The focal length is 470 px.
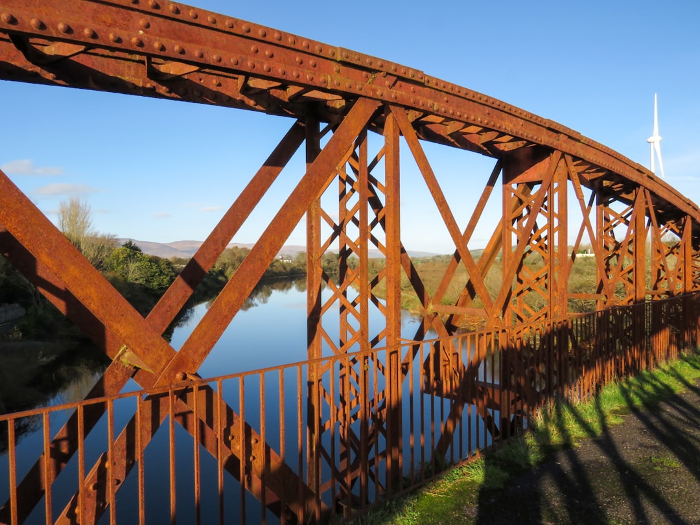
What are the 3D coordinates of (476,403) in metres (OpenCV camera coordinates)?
(1.43, 1.59, 5.34)

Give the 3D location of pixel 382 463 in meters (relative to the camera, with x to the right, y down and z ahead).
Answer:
(0.71, 4.39, 10.35)

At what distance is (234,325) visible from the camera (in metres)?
31.9

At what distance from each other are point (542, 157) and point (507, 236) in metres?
1.18

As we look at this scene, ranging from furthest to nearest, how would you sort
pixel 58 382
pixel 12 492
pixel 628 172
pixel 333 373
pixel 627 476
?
pixel 58 382 > pixel 628 172 > pixel 627 476 > pixel 333 373 > pixel 12 492

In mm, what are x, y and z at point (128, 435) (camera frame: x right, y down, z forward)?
(-1288, 1006, 2754)

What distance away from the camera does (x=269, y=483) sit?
10.9 ft

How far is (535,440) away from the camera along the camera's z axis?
528 centimetres

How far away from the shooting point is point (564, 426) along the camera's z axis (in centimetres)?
565

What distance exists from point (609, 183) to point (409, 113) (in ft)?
21.8

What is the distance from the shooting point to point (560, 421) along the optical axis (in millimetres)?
5773

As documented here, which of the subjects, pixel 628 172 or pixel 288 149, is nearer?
pixel 288 149

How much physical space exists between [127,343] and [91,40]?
161 centimetres

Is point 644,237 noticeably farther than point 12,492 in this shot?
Yes

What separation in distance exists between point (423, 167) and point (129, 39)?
8.73ft

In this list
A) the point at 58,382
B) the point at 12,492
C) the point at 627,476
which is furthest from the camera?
the point at 58,382

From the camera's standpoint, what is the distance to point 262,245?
3.24 m

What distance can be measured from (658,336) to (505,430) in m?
5.22

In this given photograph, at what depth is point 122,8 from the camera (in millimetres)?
2588

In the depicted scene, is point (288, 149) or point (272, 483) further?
point (288, 149)

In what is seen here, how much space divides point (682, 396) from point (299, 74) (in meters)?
7.19

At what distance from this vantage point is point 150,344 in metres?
2.72

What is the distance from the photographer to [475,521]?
3646mm
